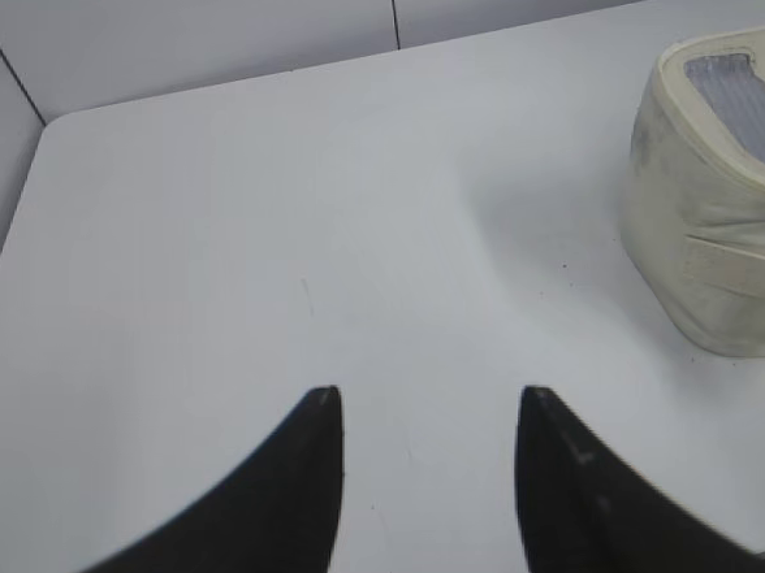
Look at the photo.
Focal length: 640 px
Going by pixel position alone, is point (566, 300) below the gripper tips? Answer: no
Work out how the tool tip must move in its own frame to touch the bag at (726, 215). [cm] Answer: 16.7 cm right, 2.8 cm down, 23.9 cm forward
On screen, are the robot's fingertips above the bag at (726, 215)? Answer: no
